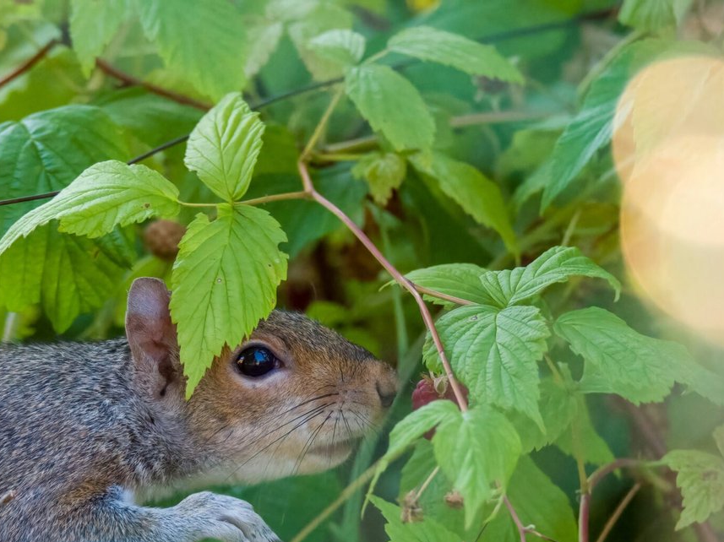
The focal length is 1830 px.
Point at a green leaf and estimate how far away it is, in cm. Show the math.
Position in the image: (44, 249)
Edge pixels: (22, 119), (30, 308)
Size in pixels = √((30 − 22)² + (308 − 119)²) = 189 px
Physical size ≈ 8.1 cm
Distance from the camera = focal length × physical size ÷ size in pixels = 1830 × 8.1 ÷ 189 = 78.4 cm
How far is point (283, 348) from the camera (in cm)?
82.6
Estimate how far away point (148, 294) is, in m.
0.795
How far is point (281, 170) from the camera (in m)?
0.862
